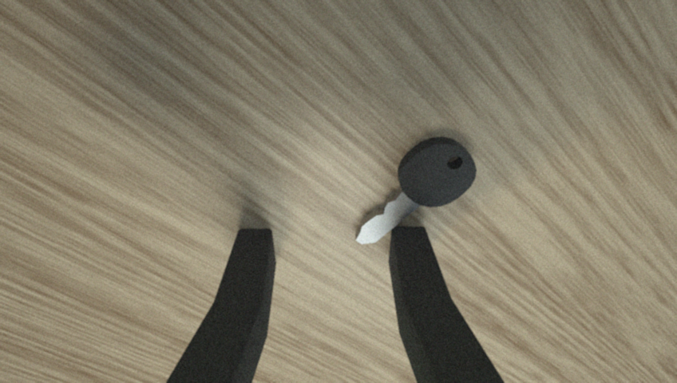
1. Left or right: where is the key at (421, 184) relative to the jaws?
Hmm, right.
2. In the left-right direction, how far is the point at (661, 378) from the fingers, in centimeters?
13.8 centimeters right to line up with the point at (661, 378).
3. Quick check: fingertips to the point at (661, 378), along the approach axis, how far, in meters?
0.005 meters from the fingertips.
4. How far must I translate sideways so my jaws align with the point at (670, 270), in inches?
4.4 inches right to line up with the point at (670, 270).
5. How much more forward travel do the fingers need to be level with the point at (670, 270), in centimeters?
About 0.5 centimeters.
